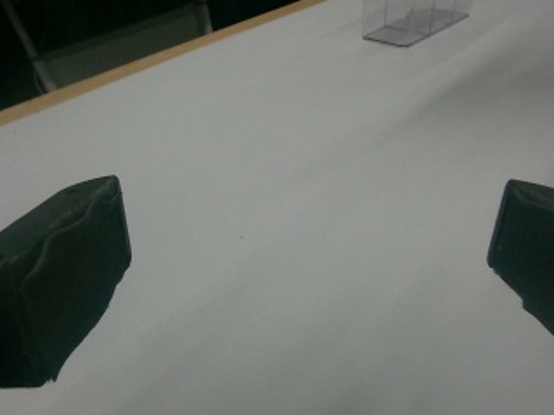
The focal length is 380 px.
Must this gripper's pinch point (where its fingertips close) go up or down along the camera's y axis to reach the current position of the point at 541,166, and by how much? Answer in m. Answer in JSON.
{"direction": "up", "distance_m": 0.021}

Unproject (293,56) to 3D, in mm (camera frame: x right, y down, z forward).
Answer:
(18, -162, 402)

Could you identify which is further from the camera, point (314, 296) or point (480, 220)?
point (480, 220)

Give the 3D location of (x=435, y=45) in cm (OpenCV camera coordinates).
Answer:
(16.2, -16.6, 38.1)

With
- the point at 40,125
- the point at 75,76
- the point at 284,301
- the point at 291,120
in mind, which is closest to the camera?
the point at 284,301

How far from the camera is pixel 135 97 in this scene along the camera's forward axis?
36.9cm

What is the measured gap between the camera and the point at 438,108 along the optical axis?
292 mm

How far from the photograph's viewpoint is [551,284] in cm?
7.0

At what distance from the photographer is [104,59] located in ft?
5.446

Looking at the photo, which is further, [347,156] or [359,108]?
[359,108]

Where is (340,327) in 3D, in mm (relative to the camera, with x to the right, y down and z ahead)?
(28, 53, 165)

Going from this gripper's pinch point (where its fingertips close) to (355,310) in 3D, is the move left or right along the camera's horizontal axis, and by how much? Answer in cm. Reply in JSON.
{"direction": "right", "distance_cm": 3.0}

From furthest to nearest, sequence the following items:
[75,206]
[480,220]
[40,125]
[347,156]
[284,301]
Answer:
[40,125] → [347,156] → [480,220] → [284,301] → [75,206]

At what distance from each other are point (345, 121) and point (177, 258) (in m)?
0.167

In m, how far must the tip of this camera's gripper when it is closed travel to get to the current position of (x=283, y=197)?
0.126

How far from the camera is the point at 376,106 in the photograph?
304mm

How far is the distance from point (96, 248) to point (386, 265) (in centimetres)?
14.6

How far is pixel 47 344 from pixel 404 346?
13.5cm

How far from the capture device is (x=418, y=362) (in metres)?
0.150

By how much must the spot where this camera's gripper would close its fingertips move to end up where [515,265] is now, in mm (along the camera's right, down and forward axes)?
(44, 17, -30)

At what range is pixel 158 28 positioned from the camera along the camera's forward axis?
176.8 centimetres

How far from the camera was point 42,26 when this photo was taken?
4.986ft

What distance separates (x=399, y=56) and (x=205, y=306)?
1.039 feet

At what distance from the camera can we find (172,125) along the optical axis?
318 mm

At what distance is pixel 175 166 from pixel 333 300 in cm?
15.6

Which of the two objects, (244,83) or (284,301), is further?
(244,83)

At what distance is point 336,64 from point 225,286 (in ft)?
0.890
